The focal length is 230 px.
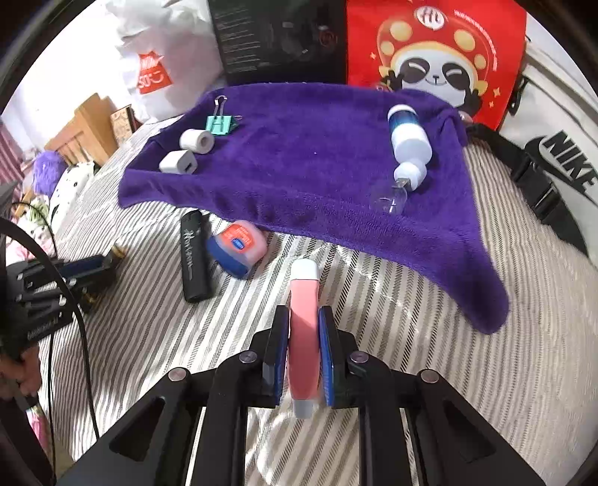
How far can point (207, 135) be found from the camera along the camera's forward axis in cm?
21.9

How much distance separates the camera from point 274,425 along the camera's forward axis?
0.342 feet

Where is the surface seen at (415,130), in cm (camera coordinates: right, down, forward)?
(9.9, -11.0, 16.5)

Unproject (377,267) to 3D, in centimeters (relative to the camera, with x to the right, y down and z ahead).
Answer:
(4.9, 0.9, 14.7)

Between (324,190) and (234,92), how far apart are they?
24.1 centimetres

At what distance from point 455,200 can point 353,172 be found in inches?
3.54

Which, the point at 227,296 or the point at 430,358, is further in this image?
the point at 227,296

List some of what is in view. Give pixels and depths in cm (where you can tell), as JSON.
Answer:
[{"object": "white charger cube", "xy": [177, 162], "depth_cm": 19.0}, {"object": "white tape roll", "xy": [196, 141], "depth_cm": 21.0}, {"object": "pink tube", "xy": [305, 336], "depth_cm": 11.0}, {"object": "purple towel", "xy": [318, 157], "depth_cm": 20.3}, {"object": "teal binder clip", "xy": [221, 123], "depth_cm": 23.8}, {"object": "white Nike bag", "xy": [552, 149]}]

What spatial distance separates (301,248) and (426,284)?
0.296ft

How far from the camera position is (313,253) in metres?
0.158

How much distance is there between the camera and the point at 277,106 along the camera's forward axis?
264mm

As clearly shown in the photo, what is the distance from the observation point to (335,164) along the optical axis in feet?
0.643

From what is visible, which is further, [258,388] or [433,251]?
[433,251]

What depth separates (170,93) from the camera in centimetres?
27.0

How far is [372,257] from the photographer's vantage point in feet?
0.498

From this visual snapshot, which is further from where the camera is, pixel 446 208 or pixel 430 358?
pixel 446 208

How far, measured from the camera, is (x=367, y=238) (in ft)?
0.454

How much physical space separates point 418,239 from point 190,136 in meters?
0.249
